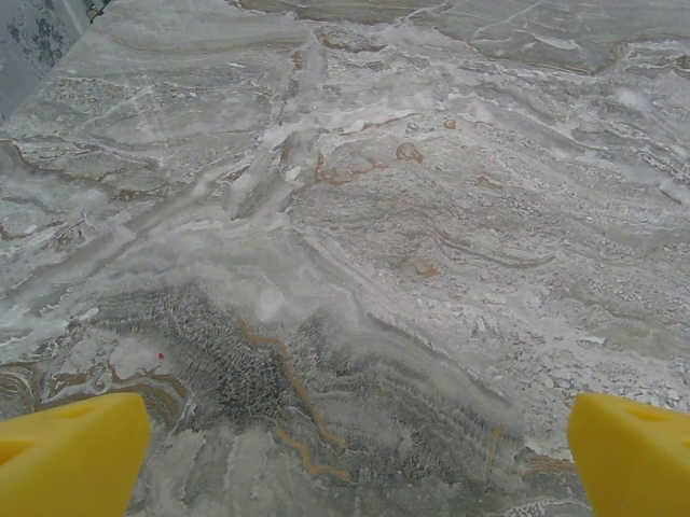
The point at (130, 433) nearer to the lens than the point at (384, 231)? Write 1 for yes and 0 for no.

1

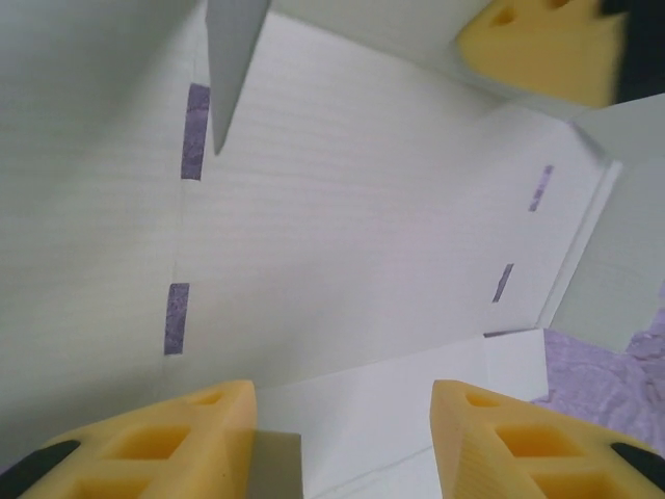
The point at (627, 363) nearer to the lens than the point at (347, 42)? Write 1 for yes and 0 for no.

0

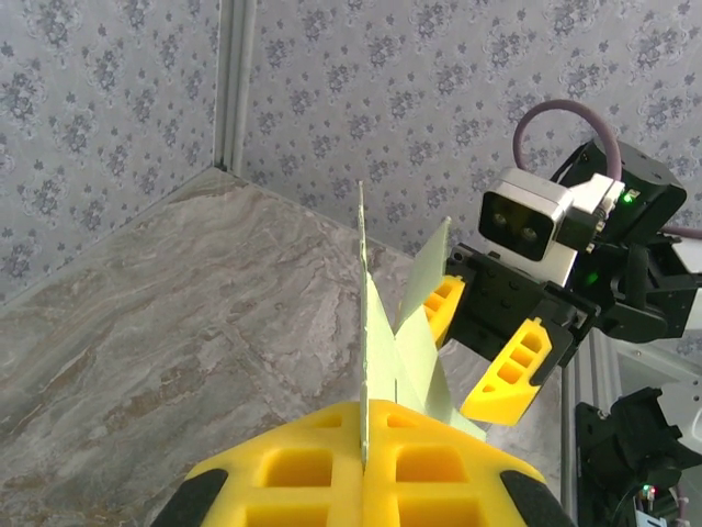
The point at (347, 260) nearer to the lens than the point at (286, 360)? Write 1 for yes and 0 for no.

0

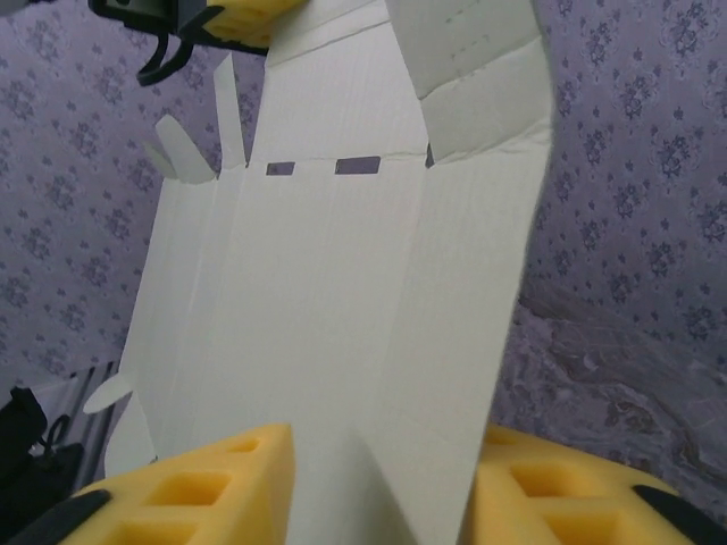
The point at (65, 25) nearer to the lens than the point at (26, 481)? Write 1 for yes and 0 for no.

0

